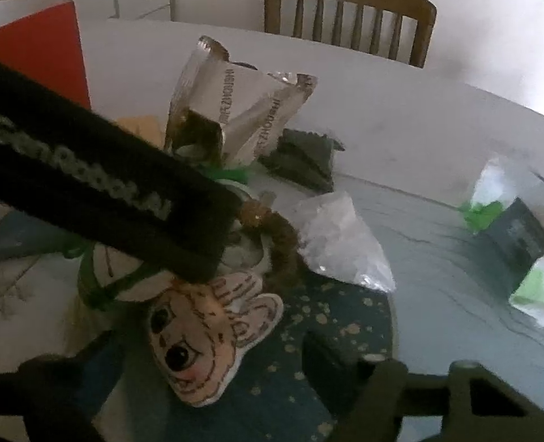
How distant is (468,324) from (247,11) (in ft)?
3.829

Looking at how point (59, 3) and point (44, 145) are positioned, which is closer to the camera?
point (44, 145)

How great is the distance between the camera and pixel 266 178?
11.03 inches

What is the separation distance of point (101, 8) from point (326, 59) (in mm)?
666

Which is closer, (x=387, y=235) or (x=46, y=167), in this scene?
(x=46, y=167)

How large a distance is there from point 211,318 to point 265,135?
0.143m

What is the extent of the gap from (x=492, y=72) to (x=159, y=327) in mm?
1215

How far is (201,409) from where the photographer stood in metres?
0.158

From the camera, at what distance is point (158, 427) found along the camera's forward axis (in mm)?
150

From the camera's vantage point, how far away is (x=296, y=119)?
35.1 centimetres

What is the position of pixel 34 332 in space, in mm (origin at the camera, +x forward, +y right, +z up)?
(175, -113, -53)

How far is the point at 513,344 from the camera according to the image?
196 millimetres

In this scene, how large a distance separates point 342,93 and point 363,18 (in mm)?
767

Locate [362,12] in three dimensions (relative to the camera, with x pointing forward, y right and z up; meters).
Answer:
(1.011, 0.255, 0.554)

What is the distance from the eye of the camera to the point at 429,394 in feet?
0.267

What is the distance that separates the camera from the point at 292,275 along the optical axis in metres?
0.196

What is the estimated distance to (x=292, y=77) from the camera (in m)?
0.274

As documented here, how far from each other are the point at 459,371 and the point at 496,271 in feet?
0.575

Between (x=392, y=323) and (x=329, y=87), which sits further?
(x=329, y=87)

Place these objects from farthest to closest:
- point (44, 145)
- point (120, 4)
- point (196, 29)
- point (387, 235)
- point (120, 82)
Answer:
point (120, 4), point (196, 29), point (120, 82), point (387, 235), point (44, 145)

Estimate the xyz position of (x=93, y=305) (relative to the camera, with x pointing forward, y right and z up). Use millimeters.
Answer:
(170, -77, -37)

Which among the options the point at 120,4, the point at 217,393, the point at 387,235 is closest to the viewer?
the point at 217,393

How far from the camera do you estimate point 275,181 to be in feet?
0.918
